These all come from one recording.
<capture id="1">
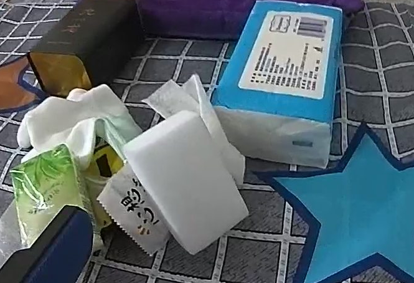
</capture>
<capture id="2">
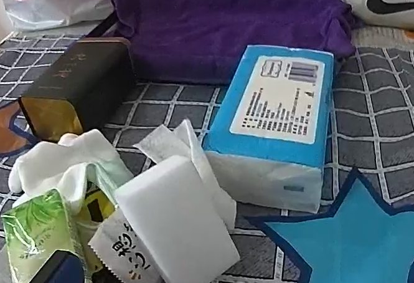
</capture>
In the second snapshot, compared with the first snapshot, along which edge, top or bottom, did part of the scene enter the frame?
top

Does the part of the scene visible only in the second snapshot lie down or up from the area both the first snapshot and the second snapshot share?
up

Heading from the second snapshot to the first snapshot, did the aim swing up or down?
down

